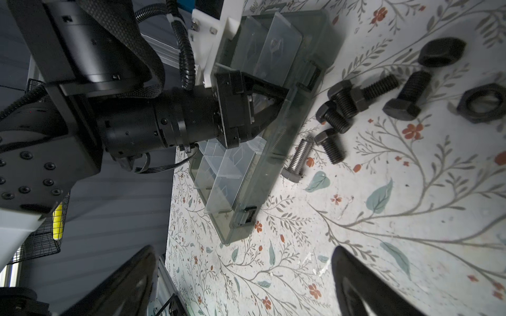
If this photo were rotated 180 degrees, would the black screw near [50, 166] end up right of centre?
yes
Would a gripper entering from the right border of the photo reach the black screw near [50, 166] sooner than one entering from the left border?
no
